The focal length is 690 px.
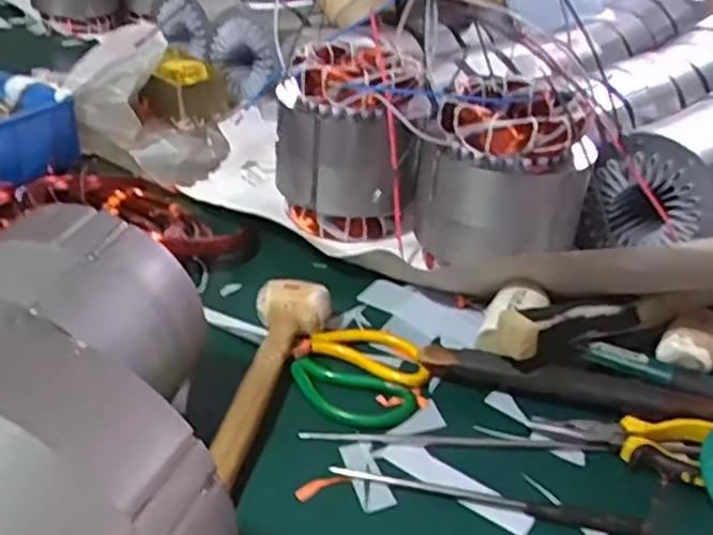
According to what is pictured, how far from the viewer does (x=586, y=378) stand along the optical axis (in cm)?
54.3

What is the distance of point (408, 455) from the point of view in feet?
1.64

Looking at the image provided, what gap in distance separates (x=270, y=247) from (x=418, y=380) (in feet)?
0.83

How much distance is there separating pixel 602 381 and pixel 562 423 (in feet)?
0.17

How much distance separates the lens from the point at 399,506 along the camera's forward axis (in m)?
0.46

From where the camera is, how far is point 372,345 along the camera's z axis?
0.60 metres

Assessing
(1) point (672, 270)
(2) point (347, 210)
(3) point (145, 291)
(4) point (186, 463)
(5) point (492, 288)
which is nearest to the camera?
(4) point (186, 463)

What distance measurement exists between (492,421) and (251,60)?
0.71 m

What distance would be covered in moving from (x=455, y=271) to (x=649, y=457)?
0.26 metres

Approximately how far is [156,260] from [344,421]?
19.0 centimetres

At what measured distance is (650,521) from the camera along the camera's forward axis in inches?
17.36

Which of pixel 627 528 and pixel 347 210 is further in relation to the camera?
pixel 347 210

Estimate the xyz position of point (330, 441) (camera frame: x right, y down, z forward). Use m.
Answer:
(-0.019, 0.127, 0.506)

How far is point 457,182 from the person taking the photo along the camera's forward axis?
2.060ft

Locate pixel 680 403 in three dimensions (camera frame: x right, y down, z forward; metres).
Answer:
(0.245, 0.103, 0.525)

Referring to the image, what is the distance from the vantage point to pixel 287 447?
49.8 centimetres

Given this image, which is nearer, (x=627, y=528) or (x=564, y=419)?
(x=627, y=528)

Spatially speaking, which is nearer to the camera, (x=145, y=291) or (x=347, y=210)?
(x=145, y=291)

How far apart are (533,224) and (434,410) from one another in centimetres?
20.5

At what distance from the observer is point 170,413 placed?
273mm

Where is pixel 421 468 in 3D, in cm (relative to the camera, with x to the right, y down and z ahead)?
(4.6, 14.2, 49.1)

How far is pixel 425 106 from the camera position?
29.19 inches

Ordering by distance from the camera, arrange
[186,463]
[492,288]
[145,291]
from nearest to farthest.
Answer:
[186,463]
[145,291]
[492,288]
